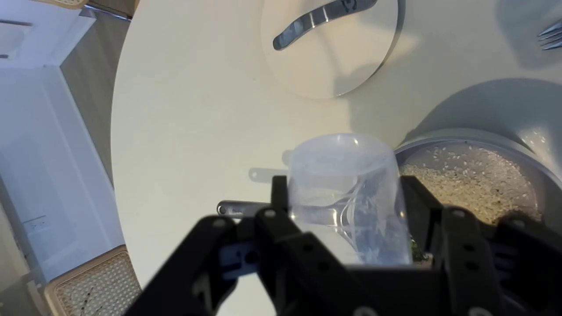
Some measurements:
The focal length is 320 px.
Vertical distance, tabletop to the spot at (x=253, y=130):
0.00m
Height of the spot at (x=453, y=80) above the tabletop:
0.00m
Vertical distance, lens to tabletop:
0.45m
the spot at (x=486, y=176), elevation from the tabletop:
0.02m
